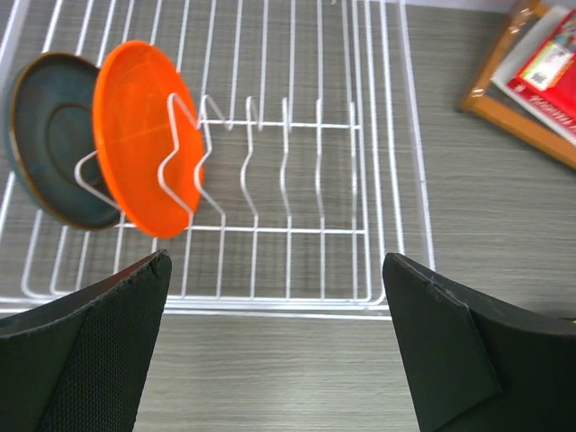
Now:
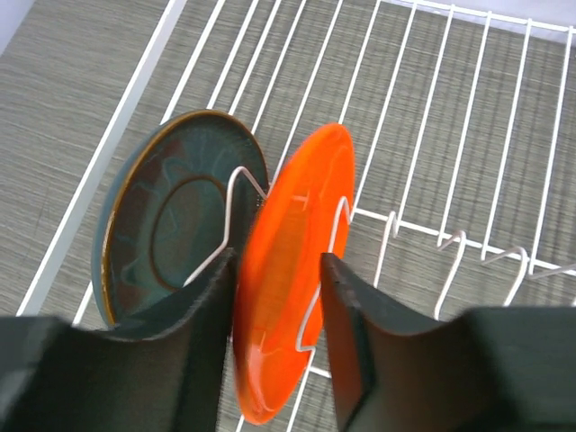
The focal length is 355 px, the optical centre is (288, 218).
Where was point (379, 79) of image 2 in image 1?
[201, 39]
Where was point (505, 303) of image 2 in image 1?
[316, 159]
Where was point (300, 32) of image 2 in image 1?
[135, 18]
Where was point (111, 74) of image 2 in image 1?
out of view
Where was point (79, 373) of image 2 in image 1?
on the gripper
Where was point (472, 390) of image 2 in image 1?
on the gripper
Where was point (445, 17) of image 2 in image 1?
out of view
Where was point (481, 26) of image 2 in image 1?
out of view
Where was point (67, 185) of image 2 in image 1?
out of view
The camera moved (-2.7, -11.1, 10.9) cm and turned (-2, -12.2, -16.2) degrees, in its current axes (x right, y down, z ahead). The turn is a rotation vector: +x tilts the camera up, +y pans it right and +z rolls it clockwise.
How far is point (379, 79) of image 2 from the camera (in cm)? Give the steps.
Match in image 1: (201, 39)
Lens distortion: small
Corrected for the turn = (201, 39) rotated by (2, 12.2, 16.2) degrees = (331, 19)
Shift in y = 19 - 79 = -60 px
Pixels from centre = 19 - 218 = -199 px
Depth = (focal length · move down - pixels from centre · move ahead) / shift = (355 · (-11.1) - (-199) · 10.9) / (-60) = (-3940.5 - (-2169.1)) / (-60) = -1771.4 / (-60) = 29.5 cm
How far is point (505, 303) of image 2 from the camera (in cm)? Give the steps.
Match in image 1: (316, 159)
Lens distortion: small
Corrected for the turn = (316, 159) rotated by (2, 12.2, 16.2) degrees = (412, 165)
Shift in y = 165 - 303 = -138 px
Pixels from centre = 165 - 218 = -53 px
Depth = (focal length · move down - pixels from centre · move ahead) / shift = (355 · (-11.1) - (-53) · 10.9) / (-138) = (-3940.5 - (-577.7)) / (-138) = -3362.8 / (-138) = 24.4 cm
